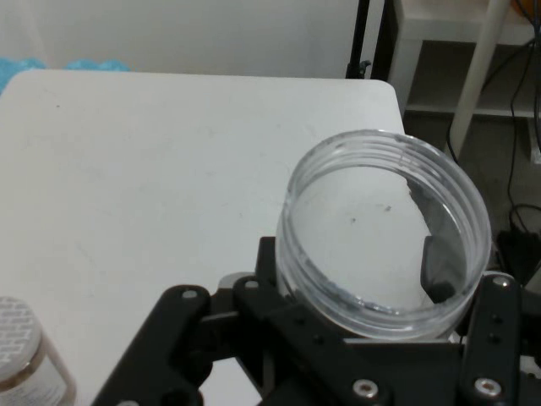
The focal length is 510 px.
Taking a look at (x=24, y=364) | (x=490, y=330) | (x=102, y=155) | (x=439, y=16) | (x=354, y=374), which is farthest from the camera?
(x=439, y=16)

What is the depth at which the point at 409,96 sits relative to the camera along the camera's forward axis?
4.388 ft

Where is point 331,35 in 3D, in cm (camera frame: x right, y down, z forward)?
(13.6, -37.7, 115.6)

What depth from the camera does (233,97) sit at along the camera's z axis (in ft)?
2.529

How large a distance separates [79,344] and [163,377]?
0.435 metres

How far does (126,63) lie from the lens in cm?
120.7

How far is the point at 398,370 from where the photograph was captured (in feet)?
0.360

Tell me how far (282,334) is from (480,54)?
1.154 metres

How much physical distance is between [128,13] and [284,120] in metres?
0.568

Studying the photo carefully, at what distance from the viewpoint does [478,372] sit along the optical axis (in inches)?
4.08

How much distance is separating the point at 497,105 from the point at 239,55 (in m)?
0.674

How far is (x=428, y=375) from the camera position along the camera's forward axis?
108mm

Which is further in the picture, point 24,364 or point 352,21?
point 352,21

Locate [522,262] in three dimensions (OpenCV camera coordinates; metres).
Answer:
(0.590, 0.142, 1.210)

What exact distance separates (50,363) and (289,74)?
95.1 centimetres

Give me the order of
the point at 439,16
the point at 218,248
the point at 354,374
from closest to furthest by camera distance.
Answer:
1. the point at 354,374
2. the point at 218,248
3. the point at 439,16

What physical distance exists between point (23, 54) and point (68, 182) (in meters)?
0.669

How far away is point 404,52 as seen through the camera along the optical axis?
119.3 cm

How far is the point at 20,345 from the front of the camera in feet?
1.205

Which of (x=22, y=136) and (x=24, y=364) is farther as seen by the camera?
(x=22, y=136)

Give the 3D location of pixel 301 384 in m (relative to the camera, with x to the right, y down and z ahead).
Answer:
(0.006, 0.037, 0.104)

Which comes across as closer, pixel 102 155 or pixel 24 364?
pixel 24 364

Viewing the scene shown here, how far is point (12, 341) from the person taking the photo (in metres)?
0.369
